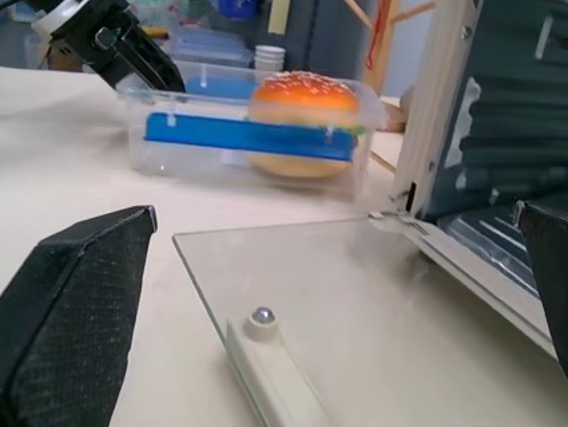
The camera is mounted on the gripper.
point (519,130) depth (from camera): 13 inches
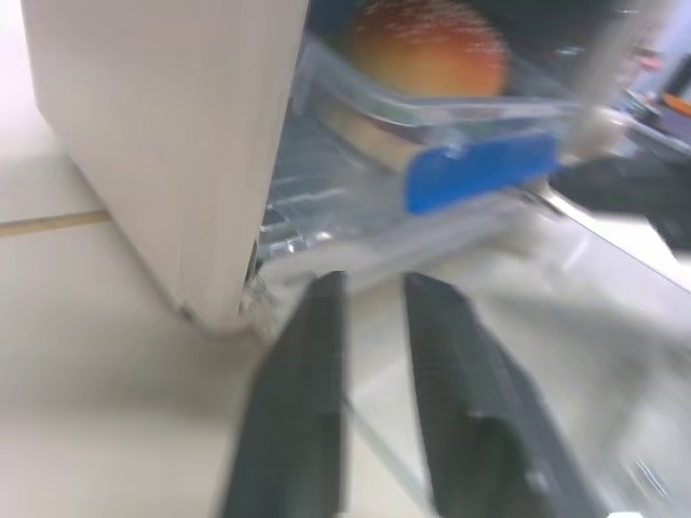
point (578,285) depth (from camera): 10 inches
